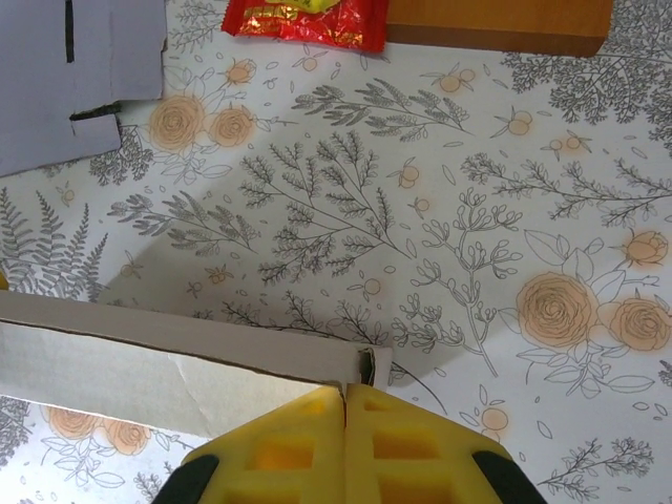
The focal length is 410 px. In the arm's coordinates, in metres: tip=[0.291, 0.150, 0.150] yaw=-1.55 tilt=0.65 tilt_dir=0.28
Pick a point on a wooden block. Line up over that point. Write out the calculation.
Wooden block: pixel (549, 26)
Going straight down, the gripper lands at: (389, 362)
Error right in the image ≈ 0.097 m
Error up in the image ≈ 0.178 m
Image right, in the arm's axes = (cos(yaw), sin(yaw)) = (cos(-1.55), sin(-1.55)) = (0.021, -1.000)
Image up, in the arm's axes = (-sin(yaw), cos(yaw)) = (1.000, 0.021)
Move = error right × image right + error up × image up = 0.097 × (0.021, -1.000) + 0.178 × (1.000, 0.021) = (0.180, -0.093) m
Goal = tip + move = (0.291, 0.150) + (0.180, -0.093) = (0.471, 0.057) m
Length of the move = √(0.180² + (-0.093)²) = 0.203 m
Already lined up (within 0.02 m)? 0.203 ≥ 0.02, so no
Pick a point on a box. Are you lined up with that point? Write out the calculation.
Box: pixel (196, 377)
Going straight down, the gripper lands at: (389, 362)
Error right in the image ≈ -0.033 m
Error up in the image ≈ 0.008 m (as if seen from straight overhead; perspective puts the point's pixel below the landing spot)
Image right, in the arm's axes = (cos(yaw), sin(yaw)) = (cos(-1.55), sin(-1.55)) = (0.021, -1.000)
Image up, in the arm's axes = (-sin(yaw), cos(yaw)) = (1.000, 0.021)
Move = error right × image right + error up × image up = -0.033 × (0.021, -1.000) + 0.008 × (1.000, 0.021) = (0.007, 0.033) m
Goal = tip + move = (0.291, 0.150) + (0.007, 0.033) = (0.298, 0.183) m
Length of the move = √(0.007² + 0.033²) = 0.034 m
Lined up (within 0.02 m)? 0.034 ≥ 0.02, so no
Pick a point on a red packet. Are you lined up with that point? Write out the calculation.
Red packet: pixel (353, 25)
Going straight down, the gripper lands at: (389, 362)
Error right in the image ≈ -0.012 m
Error up in the image ≈ 0.199 m
Image right, in the arm's axes = (cos(yaw), sin(yaw)) = (cos(-1.55), sin(-1.55)) = (0.021, -1.000)
Image up, in the arm's axes = (-sin(yaw), cos(yaw)) = (1.000, 0.021)
Move = error right × image right + error up × image up = -0.012 × (0.021, -1.000) + 0.199 × (1.000, 0.021) = (0.199, 0.016) m
Goal = tip + move = (0.291, 0.150) + (0.199, 0.016) = (0.490, 0.166) m
Length of the move = √(0.199² + 0.016²) = 0.200 m
Lined up (within 0.02 m)? 0.200 ≥ 0.02, so no
